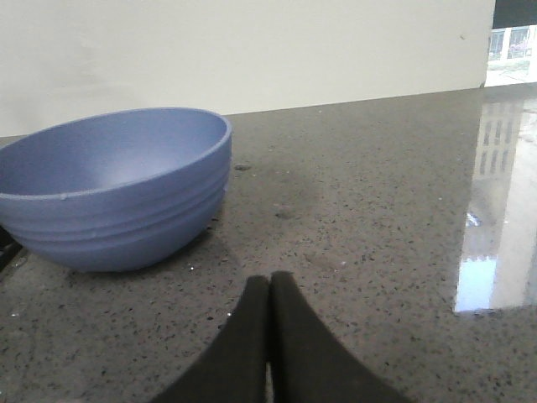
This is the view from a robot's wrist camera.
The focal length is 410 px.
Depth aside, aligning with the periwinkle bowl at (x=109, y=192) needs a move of 0.07 meters left and 0.00 meters up.
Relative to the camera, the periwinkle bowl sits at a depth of 0.19 meters.
